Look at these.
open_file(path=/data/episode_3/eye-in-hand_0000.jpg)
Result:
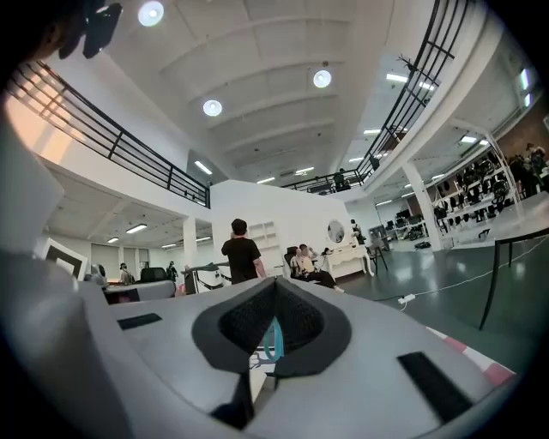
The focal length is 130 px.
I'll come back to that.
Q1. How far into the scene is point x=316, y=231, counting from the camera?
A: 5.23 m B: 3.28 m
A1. B: 3.28 m

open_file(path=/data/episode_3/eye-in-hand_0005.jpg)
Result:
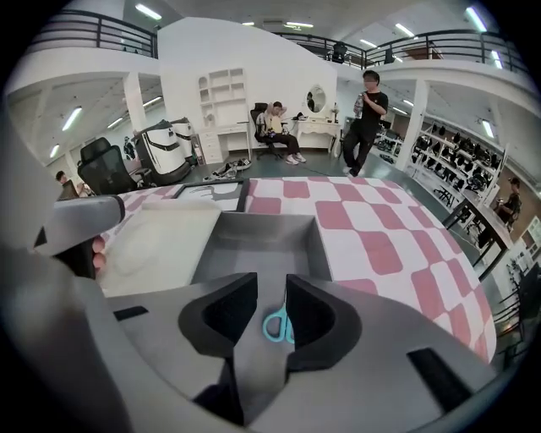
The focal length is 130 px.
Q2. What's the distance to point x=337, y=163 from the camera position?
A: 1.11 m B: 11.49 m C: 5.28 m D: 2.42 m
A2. D: 2.42 m

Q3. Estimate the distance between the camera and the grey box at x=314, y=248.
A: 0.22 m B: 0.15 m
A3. B: 0.15 m

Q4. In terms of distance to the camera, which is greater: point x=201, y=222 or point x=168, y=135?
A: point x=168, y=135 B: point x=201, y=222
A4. A: point x=168, y=135

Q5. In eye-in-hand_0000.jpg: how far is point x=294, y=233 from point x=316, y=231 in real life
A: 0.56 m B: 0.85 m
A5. A: 0.56 m

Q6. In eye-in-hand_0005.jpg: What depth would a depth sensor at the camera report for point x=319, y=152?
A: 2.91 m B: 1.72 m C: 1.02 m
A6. A: 2.91 m

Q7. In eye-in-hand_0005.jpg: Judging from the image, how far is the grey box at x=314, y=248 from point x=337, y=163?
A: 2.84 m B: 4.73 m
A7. A: 2.84 m

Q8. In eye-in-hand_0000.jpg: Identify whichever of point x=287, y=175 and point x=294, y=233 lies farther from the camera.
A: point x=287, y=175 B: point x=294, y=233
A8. A: point x=287, y=175

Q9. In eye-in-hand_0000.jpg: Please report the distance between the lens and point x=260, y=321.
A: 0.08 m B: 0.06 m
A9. A: 0.08 m

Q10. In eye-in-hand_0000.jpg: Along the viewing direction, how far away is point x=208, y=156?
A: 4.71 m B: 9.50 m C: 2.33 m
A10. A: 4.71 m

